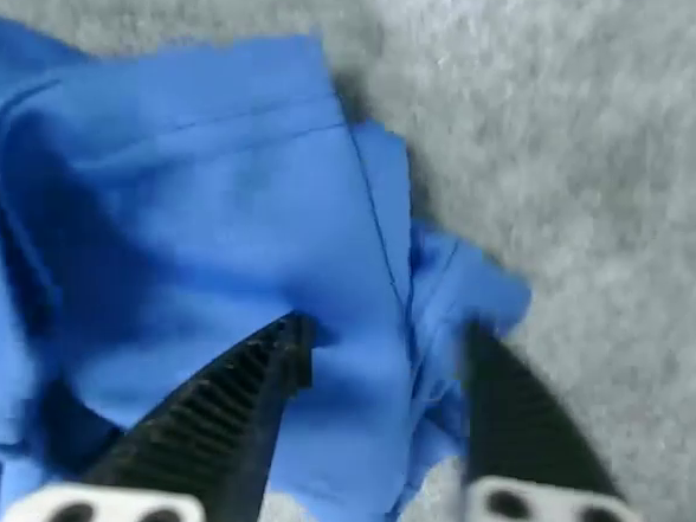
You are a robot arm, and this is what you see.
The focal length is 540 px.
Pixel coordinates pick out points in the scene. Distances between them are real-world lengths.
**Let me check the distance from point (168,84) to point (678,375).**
0.17 m

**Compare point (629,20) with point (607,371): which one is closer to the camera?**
Point (629,20)

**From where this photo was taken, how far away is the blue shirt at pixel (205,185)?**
0.13 m

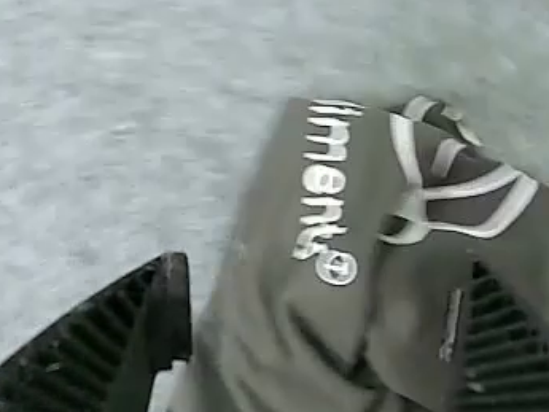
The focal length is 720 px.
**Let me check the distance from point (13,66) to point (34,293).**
0.11 m

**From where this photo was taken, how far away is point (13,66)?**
0.34 m

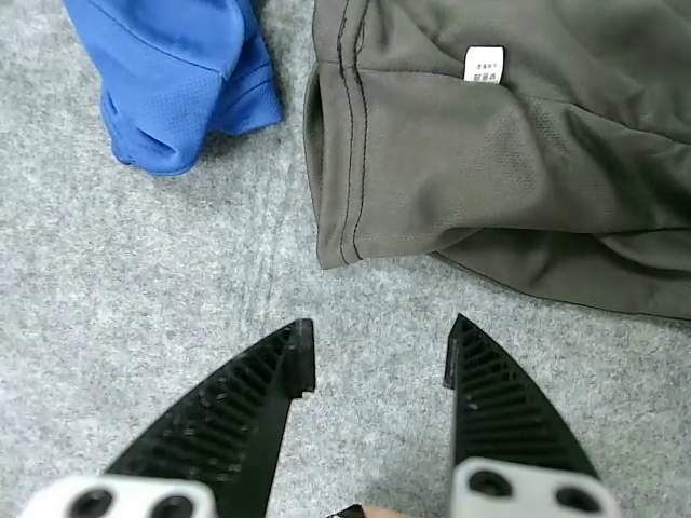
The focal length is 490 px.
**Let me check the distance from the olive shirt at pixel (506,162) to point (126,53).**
0.16 m

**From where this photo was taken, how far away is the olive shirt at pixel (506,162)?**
0.20 m

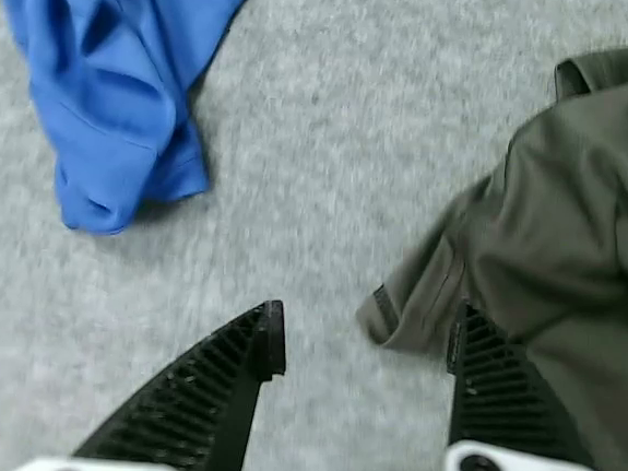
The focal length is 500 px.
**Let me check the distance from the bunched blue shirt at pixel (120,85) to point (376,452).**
0.22 m

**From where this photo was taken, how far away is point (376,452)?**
0.25 m

